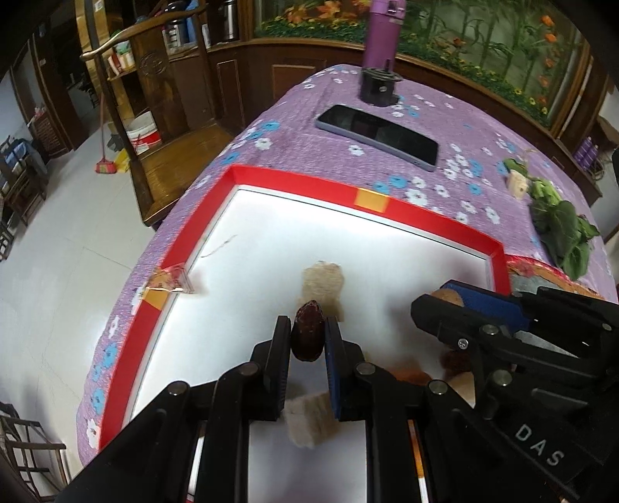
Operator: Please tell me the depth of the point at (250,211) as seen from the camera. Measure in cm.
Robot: The point at (250,211) sits about 19.6cm away.
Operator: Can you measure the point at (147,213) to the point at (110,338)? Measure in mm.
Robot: I'd say 513mm.
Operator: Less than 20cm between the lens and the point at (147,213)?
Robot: No.
